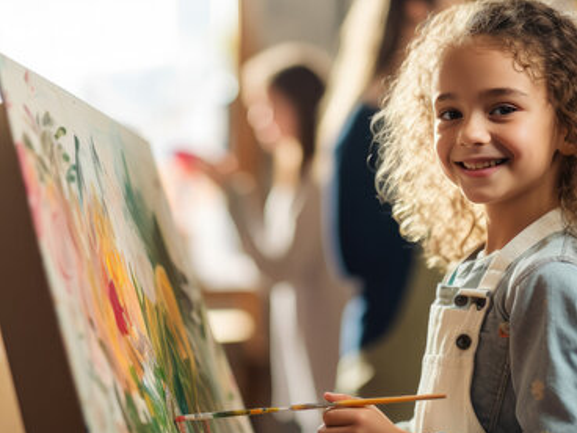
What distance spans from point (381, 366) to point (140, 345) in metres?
0.78

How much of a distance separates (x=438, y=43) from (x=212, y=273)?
3084mm

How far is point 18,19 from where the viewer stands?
307 centimetres

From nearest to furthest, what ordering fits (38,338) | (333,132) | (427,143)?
(38,338) → (427,143) → (333,132)

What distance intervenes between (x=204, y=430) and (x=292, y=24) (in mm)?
3092

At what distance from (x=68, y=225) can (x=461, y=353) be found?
0.35 metres

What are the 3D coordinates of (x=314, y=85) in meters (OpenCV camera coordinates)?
(0.07, -0.36, 2.36)

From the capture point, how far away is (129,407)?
2.03ft

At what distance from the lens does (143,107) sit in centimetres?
372

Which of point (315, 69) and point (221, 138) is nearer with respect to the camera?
point (315, 69)

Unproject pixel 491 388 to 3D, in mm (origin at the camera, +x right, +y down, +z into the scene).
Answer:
(170, 144, 718)

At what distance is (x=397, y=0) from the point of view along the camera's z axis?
1656mm

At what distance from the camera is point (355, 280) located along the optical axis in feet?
5.28

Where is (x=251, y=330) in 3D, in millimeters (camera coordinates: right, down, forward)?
(-154, 482, 3703)

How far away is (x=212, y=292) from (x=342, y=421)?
3.13 m

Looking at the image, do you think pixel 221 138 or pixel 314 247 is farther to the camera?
pixel 221 138

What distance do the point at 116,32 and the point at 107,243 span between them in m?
3.07

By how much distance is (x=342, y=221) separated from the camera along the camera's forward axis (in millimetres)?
1577

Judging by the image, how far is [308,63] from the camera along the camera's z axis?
93.7 inches

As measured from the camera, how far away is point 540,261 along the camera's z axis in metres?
0.69

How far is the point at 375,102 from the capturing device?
5.06 feet

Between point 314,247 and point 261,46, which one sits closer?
point 314,247

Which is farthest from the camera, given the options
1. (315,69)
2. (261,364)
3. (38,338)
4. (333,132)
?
(261,364)
